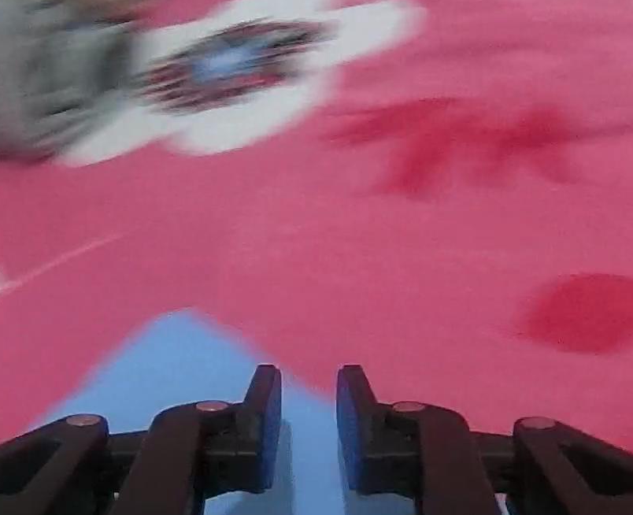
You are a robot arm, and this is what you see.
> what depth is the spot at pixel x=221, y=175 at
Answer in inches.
12.5 inches
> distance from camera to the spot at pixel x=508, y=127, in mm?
291 millimeters
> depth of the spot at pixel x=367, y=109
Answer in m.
0.329 meters
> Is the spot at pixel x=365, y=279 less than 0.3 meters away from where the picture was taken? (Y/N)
Y
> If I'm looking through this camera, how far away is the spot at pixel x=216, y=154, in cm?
33.4 centimeters
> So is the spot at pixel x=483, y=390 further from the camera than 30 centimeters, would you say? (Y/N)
N
